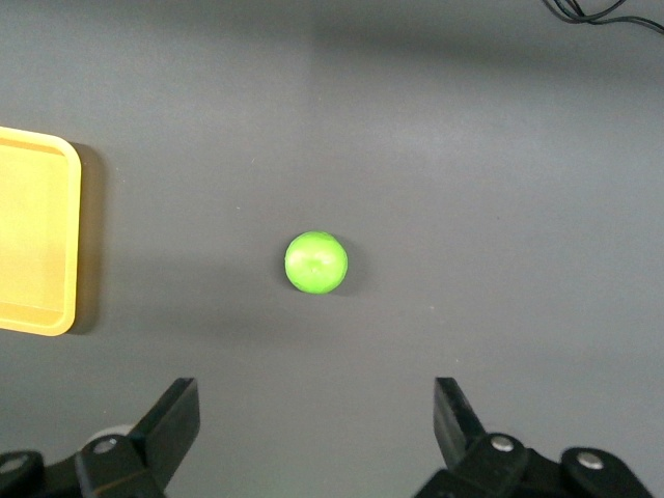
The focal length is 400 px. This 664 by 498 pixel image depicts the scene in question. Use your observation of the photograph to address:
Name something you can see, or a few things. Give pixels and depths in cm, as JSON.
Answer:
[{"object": "tray", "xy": [36, 245], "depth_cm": 54.1}]

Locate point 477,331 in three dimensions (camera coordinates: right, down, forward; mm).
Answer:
(195, 110, 546)

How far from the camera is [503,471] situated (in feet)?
0.307

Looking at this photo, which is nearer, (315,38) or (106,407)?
(315,38)

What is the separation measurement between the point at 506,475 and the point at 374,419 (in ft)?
1.702

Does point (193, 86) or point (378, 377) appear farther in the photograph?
point (378, 377)

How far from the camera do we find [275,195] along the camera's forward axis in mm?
520

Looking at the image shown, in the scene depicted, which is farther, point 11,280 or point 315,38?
point 11,280

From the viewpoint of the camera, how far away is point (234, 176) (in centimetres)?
51.7

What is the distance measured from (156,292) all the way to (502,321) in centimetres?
47.4

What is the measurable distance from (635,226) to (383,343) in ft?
1.185

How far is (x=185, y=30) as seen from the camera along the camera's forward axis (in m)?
0.486

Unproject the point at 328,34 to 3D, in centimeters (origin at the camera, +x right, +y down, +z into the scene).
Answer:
(-0.8, -26.1, 48.3)

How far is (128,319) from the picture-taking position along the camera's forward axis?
21.93 inches

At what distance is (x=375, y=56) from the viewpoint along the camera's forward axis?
486mm

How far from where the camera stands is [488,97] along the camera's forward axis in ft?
1.608

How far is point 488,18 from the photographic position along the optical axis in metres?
0.474

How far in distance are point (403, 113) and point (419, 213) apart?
12.6 cm
